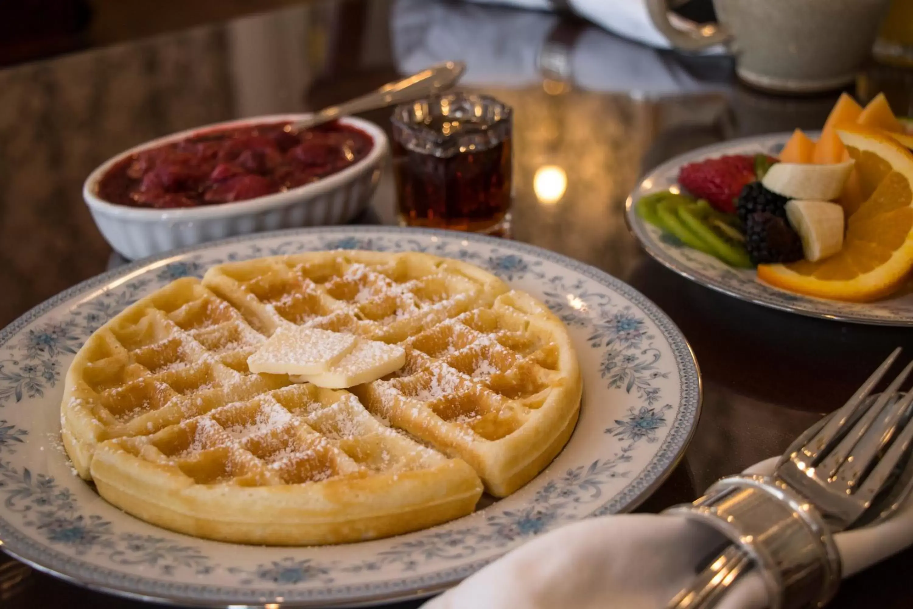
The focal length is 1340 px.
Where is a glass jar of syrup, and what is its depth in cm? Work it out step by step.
Pixel: (455, 163)
Endpoints: (442, 95), (467, 230)
Apparent size = √((467 - 442)² + (230 - 95)²) = 137 px
Real size ≈ 5.9 cm
Depth = focal length · real size / apparent size = 1340 · 5.9 / 137 = 57.7 cm
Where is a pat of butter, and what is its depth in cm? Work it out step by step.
Pixel: (359, 365)
Endpoints: (292, 381), (404, 350)
Apparent size = √((404 - 292)² + (381 - 350)²) = 116 px
Real size ≈ 4.0 cm
Depth = focal length · real size / apparent size = 1340 · 4.0 / 116 = 46.2 cm
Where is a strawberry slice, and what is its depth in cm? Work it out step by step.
Pixel: (722, 178)
Endpoints: (684, 187), (775, 160)
Apparent size = √((775 - 684)² + (187 - 160)²) = 95 px
Real size ≈ 4.1 cm
Depth = focal length · real size / apparent size = 1340 · 4.1 / 95 = 57.8 cm
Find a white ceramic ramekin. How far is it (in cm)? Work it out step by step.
Pixel: (241, 213)
Endpoints: (96, 224), (378, 177)
Apparent size = √((378 - 96)² + (224 - 177)²) = 286 px
Real size ≈ 12.1 cm
Depth = focal length · real size / apparent size = 1340 · 12.1 / 286 = 56.7 cm
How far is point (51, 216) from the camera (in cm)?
63.9
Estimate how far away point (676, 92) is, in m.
0.77
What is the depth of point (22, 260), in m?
0.60
